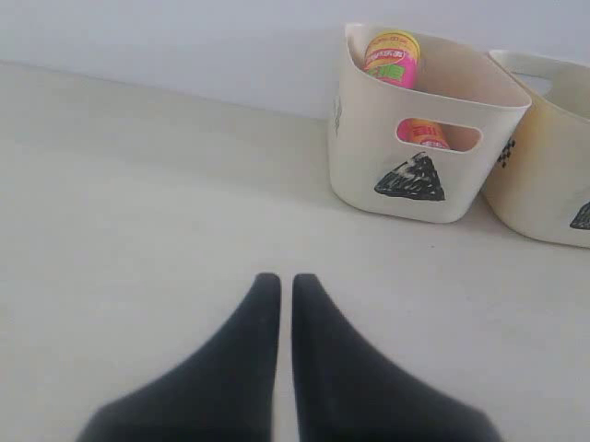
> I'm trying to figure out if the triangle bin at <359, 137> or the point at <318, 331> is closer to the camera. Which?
The point at <318, 331>
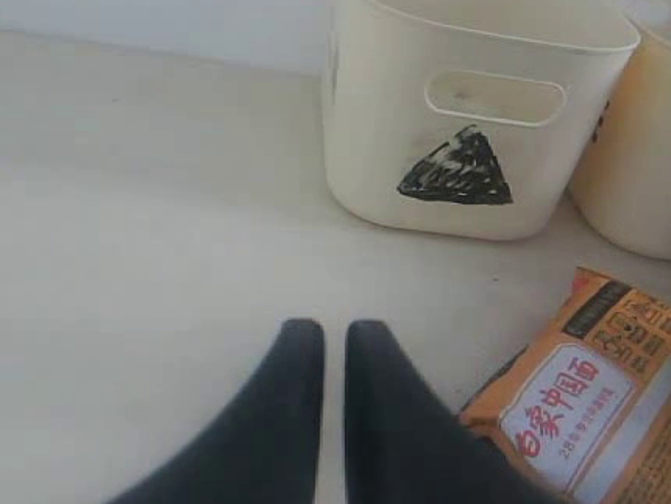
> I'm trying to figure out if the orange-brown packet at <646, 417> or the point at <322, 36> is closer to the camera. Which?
The orange-brown packet at <646, 417>
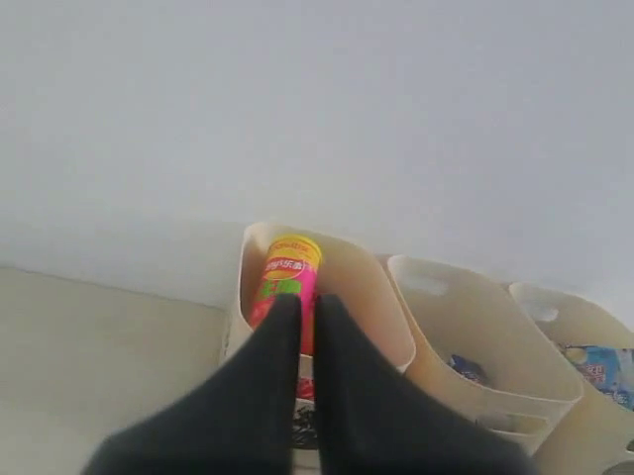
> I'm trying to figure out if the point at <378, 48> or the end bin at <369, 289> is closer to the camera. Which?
The point at <378, 48>
